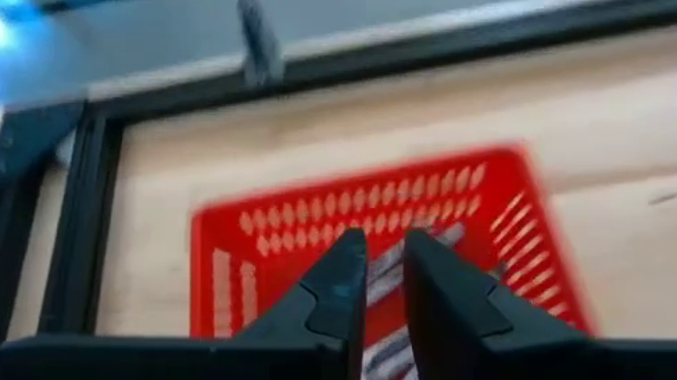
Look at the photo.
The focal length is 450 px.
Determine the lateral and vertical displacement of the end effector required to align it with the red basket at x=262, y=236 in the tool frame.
5.3 centimeters to the left / 5.3 centimeters down
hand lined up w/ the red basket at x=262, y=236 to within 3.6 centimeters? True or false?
False
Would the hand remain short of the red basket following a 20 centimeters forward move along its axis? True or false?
False
